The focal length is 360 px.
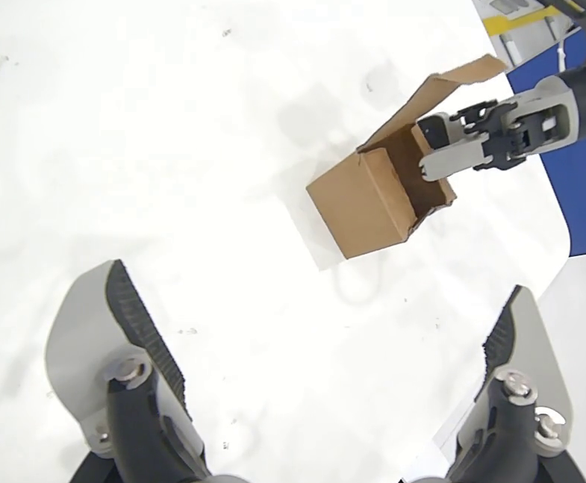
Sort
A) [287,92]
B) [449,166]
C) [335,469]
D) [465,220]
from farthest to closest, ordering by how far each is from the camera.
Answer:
1. [465,220]
2. [287,92]
3. [335,469]
4. [449,166]

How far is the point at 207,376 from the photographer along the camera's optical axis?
26.9 centimetres

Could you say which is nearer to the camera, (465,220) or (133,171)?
(133,171)

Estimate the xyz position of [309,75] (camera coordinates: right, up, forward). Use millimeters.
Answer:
(17, 167, 374)

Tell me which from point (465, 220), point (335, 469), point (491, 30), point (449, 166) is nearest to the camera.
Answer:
point (449, 166)

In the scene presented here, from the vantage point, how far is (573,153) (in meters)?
0.936

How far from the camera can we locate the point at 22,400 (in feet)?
0.718

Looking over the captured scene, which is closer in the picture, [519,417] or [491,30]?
[519,417]

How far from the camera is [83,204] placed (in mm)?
260

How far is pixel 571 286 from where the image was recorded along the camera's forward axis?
194.6cm

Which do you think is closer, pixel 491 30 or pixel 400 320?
pixel 400 320

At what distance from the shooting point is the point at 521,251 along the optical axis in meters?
0.488

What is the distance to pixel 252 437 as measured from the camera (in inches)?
10.75

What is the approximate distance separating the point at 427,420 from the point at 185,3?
0.460 metres

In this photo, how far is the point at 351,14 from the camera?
0.419m

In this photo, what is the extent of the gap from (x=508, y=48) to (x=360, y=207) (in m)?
2.263

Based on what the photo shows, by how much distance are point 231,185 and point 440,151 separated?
0.169 metres

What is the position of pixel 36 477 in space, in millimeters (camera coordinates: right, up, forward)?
(-160, -145, 212)

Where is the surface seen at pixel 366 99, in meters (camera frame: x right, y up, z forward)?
(0.082, 0.157, 0.404)

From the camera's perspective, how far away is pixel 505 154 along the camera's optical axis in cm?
25.6

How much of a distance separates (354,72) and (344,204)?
17.6 cm

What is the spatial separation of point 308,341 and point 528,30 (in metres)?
2.705

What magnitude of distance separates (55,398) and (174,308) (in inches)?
3.60
